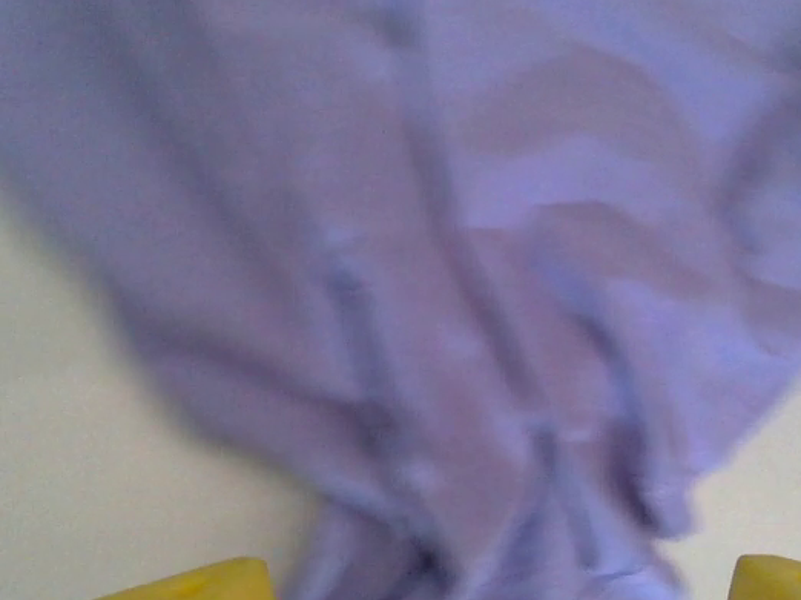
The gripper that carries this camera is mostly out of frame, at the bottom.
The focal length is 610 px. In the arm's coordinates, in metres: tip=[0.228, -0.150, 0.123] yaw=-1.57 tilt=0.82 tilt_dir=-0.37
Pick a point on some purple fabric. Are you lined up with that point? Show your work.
Purple fabric: at (488, 260)
Where the gripper would land if it went straight down: (377, 567)
Offset right in the picture ~ 0.036 m
Offset up in the picture ~ 0.111 m
Picture right, in the arm's axes = (cos(yaw), sin(yaw)) = (cos(-1.57), sin(-1.57)) = (0.001, -1.000)
Picture up, in the arm's axes = (-sin(yaw), cos(yaw)) = (1.000, 0.001)
Move = offset right * picture right + offset up * picture up = 0.036 * (0.001, -1.000) + 0.111 * (1.000, 0.001) = (0.111, -0.036) m
New position = tip + move = (0.228, -0.150) + (0.111, -0.036) = (0.339, -0.186) m
Distance to move = sqrt(0.111**2 + (-0.036)**2) = 0.117 m
Lined up (within 0.02 m)? 0.117 >= 0.02, so no
